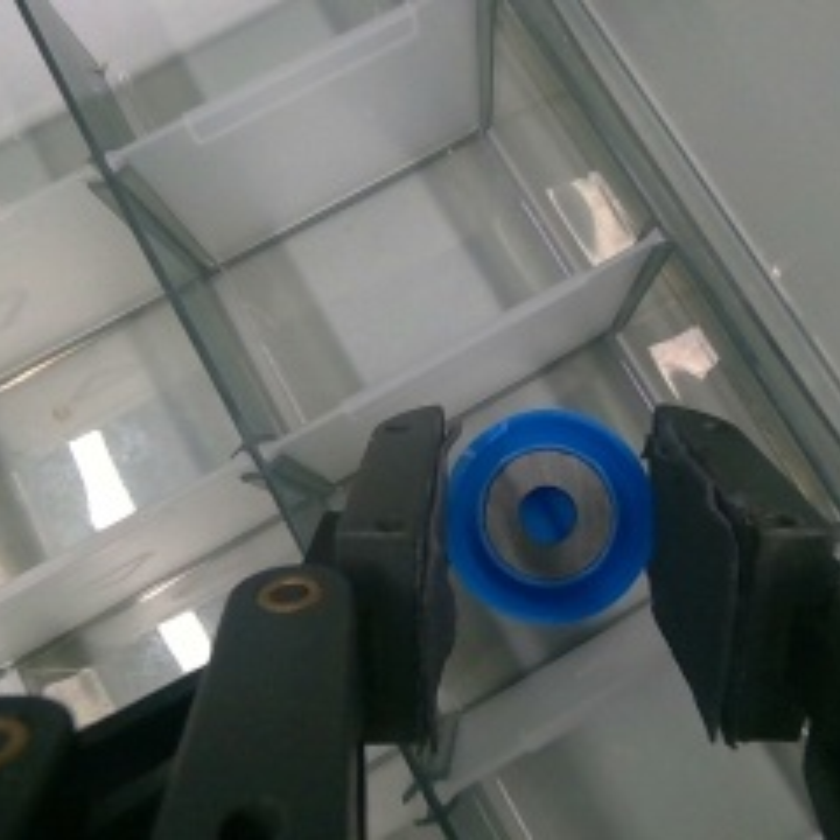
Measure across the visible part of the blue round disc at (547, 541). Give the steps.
True span ≈ 2.5 cm
Opposite edges: (547, 411), (547, 624)
Span in pixels = 624 − 411 = 213 px
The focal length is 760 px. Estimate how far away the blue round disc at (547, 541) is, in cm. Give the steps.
Depth = focal length × true span ÷ span in pixels = 760 × 2.5 ÷ 213 = 8.9 cm
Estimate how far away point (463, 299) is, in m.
0.147
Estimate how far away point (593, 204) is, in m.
0.150
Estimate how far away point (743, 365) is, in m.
0.144
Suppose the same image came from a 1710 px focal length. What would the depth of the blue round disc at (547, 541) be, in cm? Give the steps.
Depth = focal length × true span ÷ span in pixels = 1710 × 2.5 ÷ 213 = 20.1 cm
